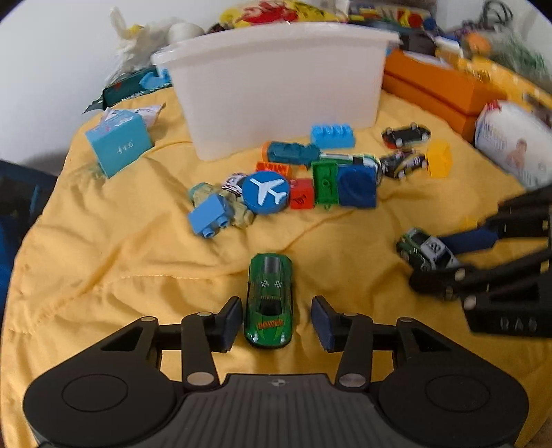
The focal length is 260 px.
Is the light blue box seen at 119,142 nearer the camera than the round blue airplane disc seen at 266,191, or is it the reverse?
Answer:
The round blue airplane disc.
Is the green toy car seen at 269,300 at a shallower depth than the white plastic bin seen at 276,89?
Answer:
Yes.
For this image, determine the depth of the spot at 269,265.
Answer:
158 millimetres.
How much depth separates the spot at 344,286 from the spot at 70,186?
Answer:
99 millimetres.
